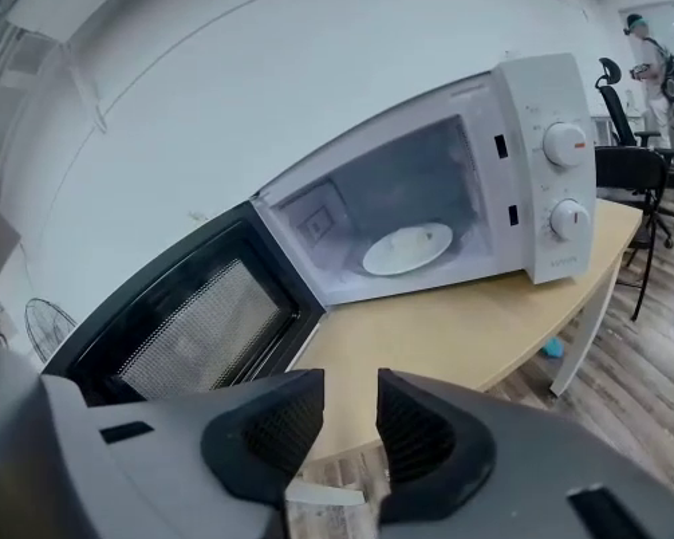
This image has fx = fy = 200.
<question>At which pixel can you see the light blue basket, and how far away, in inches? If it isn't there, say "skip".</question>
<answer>skip</answer>
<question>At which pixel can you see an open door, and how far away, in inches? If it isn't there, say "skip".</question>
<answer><176, 317>, 7.9 inches</answer>
